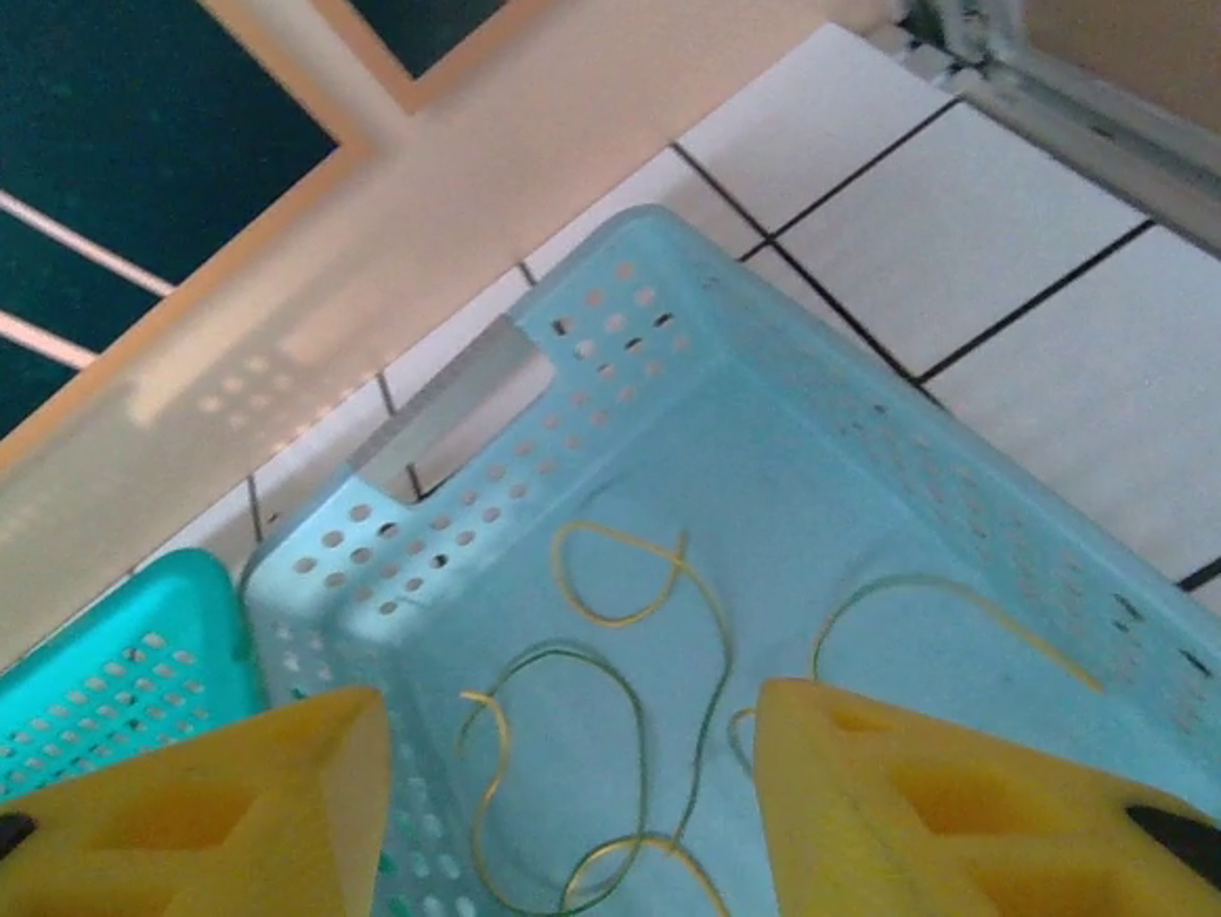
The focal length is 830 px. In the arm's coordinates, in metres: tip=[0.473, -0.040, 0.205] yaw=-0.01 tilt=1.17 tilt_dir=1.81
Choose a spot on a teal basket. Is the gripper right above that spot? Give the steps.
Teal basket: pixel (152, 670)
Spot straight below the gripper: (917, 901)
Offset right in the image ≈ -0.243 m
Offset up in the image ≈ 0.087 m
Image right, in the arm's axes = (cos(yaw), sin(yaw)) = (cos(-0.01), sin(-0.01)) = (1.000, -0.010)
Image up, in the arm's axes = (-sin(yaw), cos(yaw)) = (0.010, 1.000)
Move = offset right × image right + offset up × image up = -0.243 × (1.000, -0.010) + 0.087 × (0.010, 1.000) = (-0.242, 0.089) m
New position = tip + move = (0.473, -0.040) + (-0.242, 0.089) = (0.231, 0.049) m
Length of the move = √((-0.242)² + 0.089²) = 0.258 m
Lined up (within 0.02 m)? 0.258 ≥ 0.02, so no
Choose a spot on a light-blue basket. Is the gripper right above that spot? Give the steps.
Light-blue basket: pixel (705, 414)
Spot straight below the gripper: (917, 901)
Offset right in the image ≈ -0.034 m
Offset up in the image ≈ 0.172 m
Image right, in the arm's axes = (cos(yaw), sin(yaw)) = (cos(-0.01), sin(-0.01)) = (1.000, -0.010)
Image up, in the arm's axes = (-sin(yaw), cos(yaw)) = (0.010, 1.000)
Move = offset right × image right + offset up × image up = -0.034 × (1.000, -0.010) + 0.172 × (0.010, 1.000) = (-0.032, 0.172) m
New position = tip + move = (0.473, -0.040) + (-0.032, 0.172) = (0.441, 0.132) m
Length of the move = √((-0.032)² + 0.172²) = 0.175 m
Lined up (within 0.02 m)? 0.175 ≥ 0.02, so no
